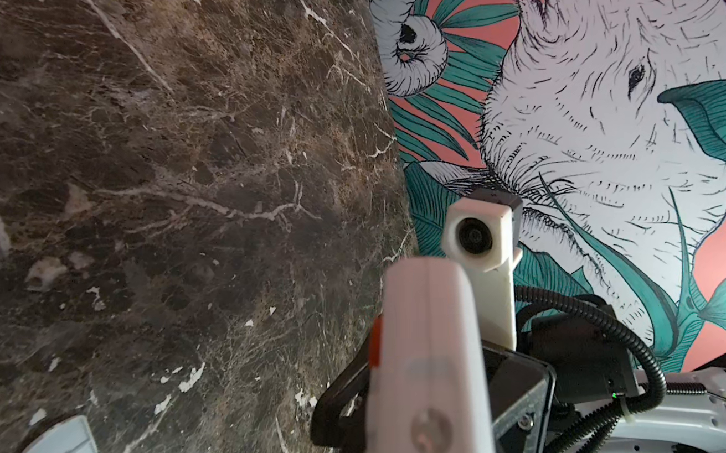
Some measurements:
**Question:** Tell me which of pixel column 108, row 409 and pixel column 150, row 41 sits nearer to the lens.
**Answer:** pixel column 108, row 409

**Question:** I need to know: is pixel column 251, row 100 over 90 centimeters from the camera? Answer yes or no.
**Answer:** no

**Question:** Need depth of pixel column 489, row 27 from the camera. I need it in cm.
**Answer:** 71.2 centimeters

**Question:** Which of these two is further from the camera: pixel column 340, row 33, pixel column 98, row 9?
**Answer:** pixel column 340, row 33

**Question:** How far off is pixel column 96, row 241 from whoever took this picture in cm?
**Answer:** 22.4 centimeters

